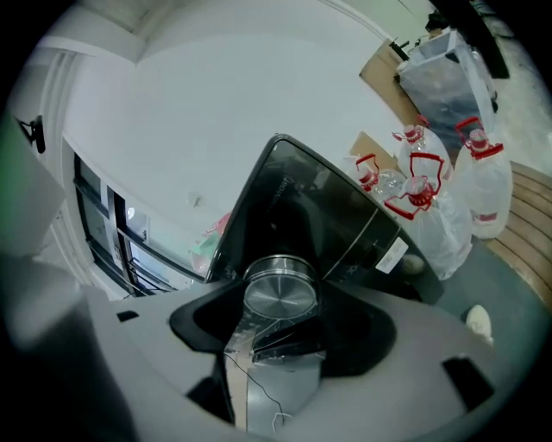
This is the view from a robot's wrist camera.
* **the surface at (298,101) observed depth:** 59.6 centimetres
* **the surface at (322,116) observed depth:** 63.6 centimetres
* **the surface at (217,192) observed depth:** 82.8 centimetres
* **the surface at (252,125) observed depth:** 65.3 centimetres
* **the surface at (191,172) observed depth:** 75.5 centimetres
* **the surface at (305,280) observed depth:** 8.8 centimetres
